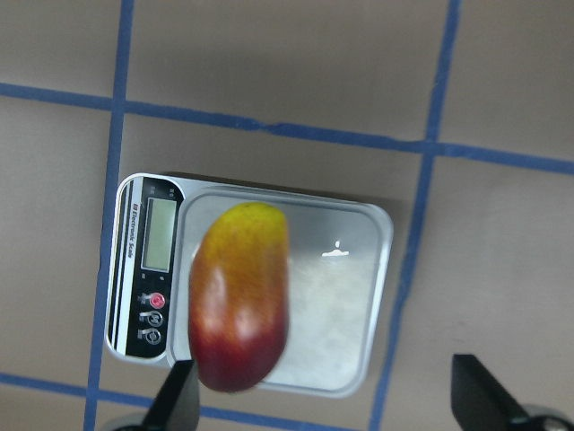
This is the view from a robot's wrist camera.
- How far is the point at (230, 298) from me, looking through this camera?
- 239 mm.
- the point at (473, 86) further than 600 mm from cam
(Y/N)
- N.
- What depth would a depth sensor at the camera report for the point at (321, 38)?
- 311 mm.
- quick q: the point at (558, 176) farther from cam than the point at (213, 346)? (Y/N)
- Y.
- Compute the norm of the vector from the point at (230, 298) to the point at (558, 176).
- 262 mm.
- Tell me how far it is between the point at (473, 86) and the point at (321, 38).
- 119 mm.
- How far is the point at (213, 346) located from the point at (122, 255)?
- 116 mm.
